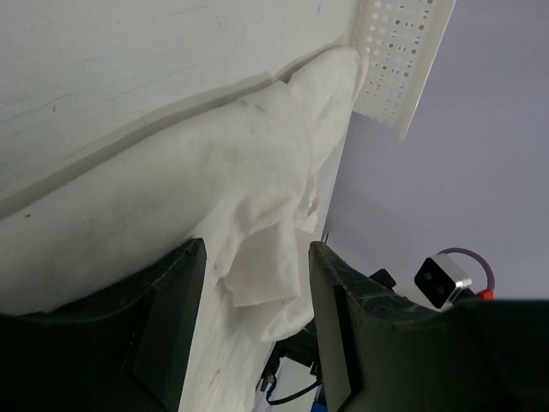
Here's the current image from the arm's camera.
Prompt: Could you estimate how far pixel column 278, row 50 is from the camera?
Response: roughly 183mm

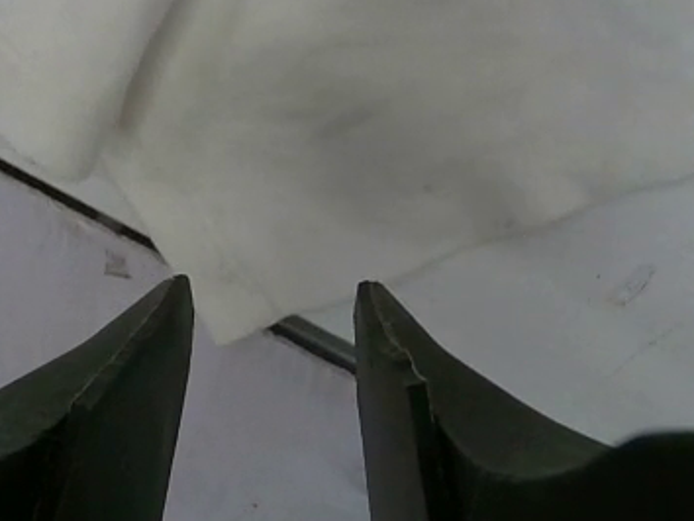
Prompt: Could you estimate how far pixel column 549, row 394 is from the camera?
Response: roughly 218mm

